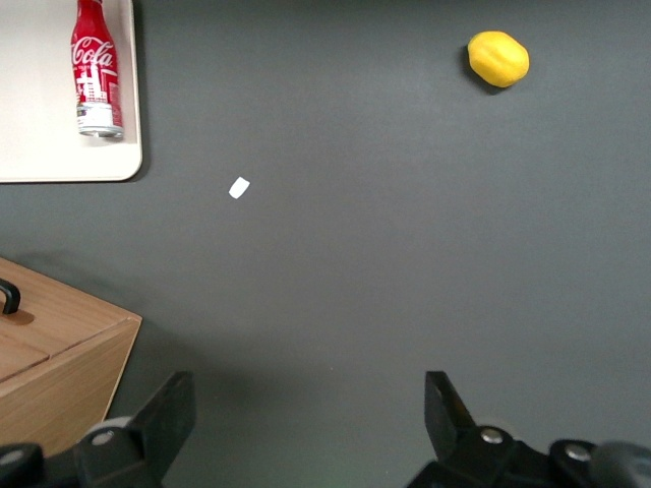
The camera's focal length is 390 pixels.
> distance from camera to the surface at column 555, row 466 in centimetres? A rough figure will do.
roughly 9 centimeters
> Estimate depth: the tray at column 46, row 101. I need it in centimetres. A rough figure will do.
roughly 54 centimeters
> I'd like the distance from the camera to the surface at column 102, row 223. I need it in centimetres. A rough figure will do.
roughly 56 centimeters
> Of the surface at column 465, row 411 and the surface at column 19, row 164, which sits deeper in the scene?
the surface at column 19, row 164
